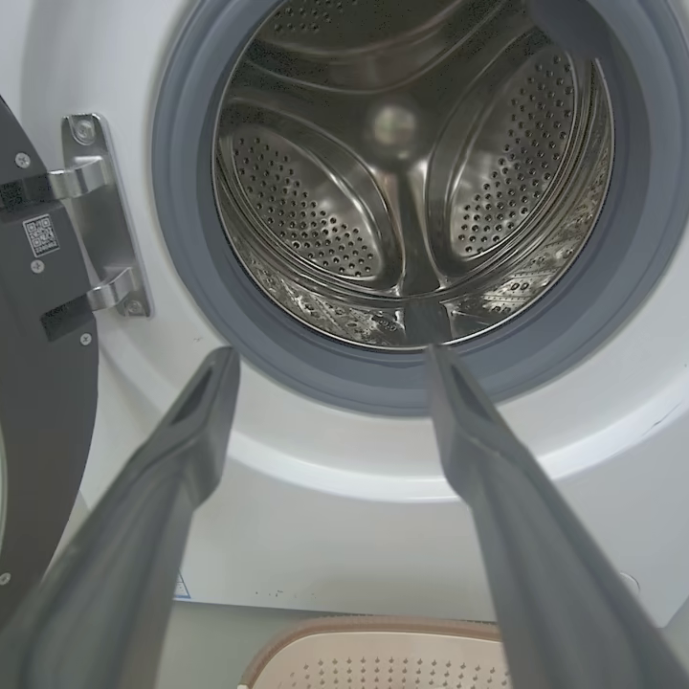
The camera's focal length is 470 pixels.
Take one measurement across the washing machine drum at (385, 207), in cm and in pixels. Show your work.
Physical span ≈ 33.2 cm
Endpoints: (159, 207), (686, 207)
Span in the image = 686 − 159 = 527 px
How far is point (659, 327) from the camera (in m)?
0.330
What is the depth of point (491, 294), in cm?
67.4
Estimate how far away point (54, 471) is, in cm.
29.8
